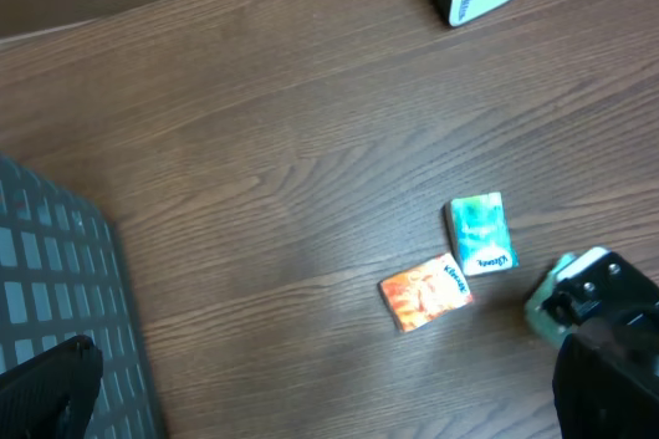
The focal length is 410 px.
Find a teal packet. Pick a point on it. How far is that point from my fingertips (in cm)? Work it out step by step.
Where the fingertips would meet: pixel (310, 359), depth ≈ 9.5 cm
Teal packet: pixel (483, 250), depth ≈ 37.7 cm
Forward = object depth - fingertip depth = 37.7 - 9.5 = 28.2 cm
Right of the fingertips ≈ 15.8 cm
Down from the fingertips ≈ -0.2 cm
Straight-line distance = √(forward² + right² + down²) = √(28.2² + 15.8² + (-0.2)²) = 32.3 cm
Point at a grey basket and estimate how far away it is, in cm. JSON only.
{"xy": [21, 279], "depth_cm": 25.3}
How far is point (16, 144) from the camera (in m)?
0.480
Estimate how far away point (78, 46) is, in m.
0.494
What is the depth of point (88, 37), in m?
0.495
